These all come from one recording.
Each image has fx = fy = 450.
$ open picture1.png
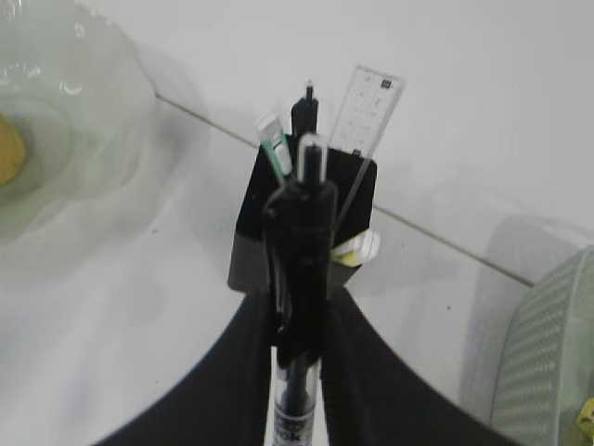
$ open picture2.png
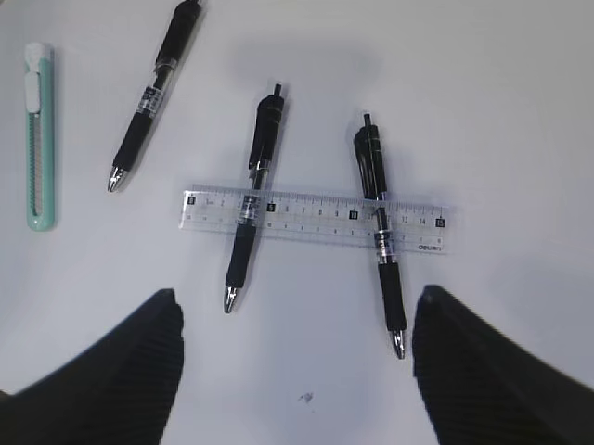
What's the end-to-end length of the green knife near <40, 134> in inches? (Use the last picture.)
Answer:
Best guess, 5.0in.
